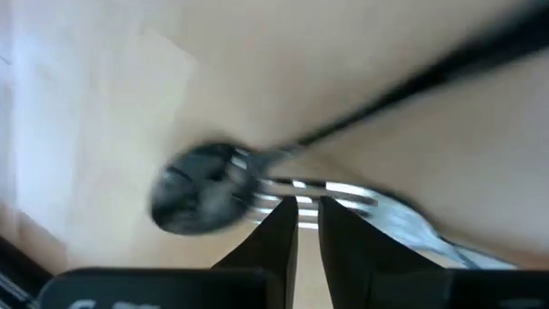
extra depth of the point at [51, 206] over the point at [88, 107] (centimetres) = 5.4
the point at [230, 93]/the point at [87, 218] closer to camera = point at [230, 93]
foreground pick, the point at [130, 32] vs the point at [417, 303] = point at [417, 303]
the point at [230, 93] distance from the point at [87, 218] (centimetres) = 14.4
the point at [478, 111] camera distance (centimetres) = 8.7
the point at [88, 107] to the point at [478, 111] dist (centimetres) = 16.5
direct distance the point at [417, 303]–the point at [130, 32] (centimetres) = 13.2
